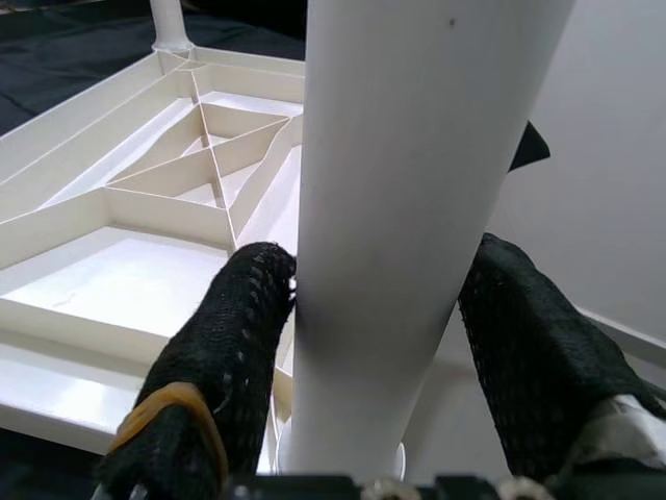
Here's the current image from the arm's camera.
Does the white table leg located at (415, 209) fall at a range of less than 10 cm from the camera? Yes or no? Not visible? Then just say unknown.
Yes
